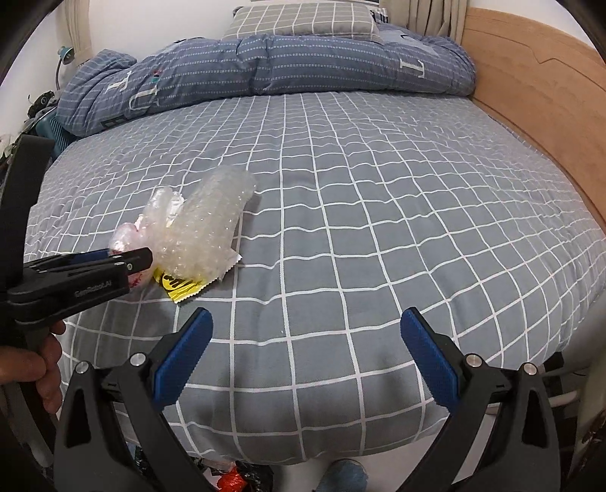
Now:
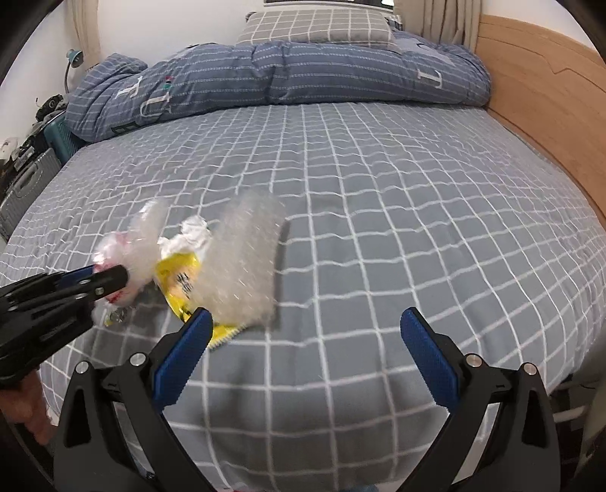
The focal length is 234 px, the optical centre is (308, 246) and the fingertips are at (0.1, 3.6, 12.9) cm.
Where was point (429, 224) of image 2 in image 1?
[399, 197]
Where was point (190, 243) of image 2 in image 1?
[169, 217]
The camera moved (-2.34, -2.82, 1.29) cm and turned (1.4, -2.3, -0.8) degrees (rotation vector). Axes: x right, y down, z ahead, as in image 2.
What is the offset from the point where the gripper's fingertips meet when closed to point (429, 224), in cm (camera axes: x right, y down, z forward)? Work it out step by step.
In image 1: (399, 197)
Lens distortion: too large to triangulate
Estimated depth: about 26.6 cm
Right of the camera: about 15.2 cm
Down from the camera: about -2.7 cm
Offset = (right, down, depth) - fingertips = (15.2, -2.7, 26.6) - (0.1, 3.6, 12.9) = (15.1, -6.3, 13.7) cm
Between the fingers? no
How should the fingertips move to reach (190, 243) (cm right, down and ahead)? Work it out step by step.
In image 1: (169, 217)
Lens distortion: too large to triangulate
Estimated depth: about 22.1 cm
Right of the camera: about -12.3 cm
Down from the camera: about -0.3 cm
Offset = (right, down, depth) - fingertips = (-12.3, -0.3, 22.1) - (0.1, 3.6, 12.9) = (-12.4, -3.9, 9.2) cm
Between the fingers? no
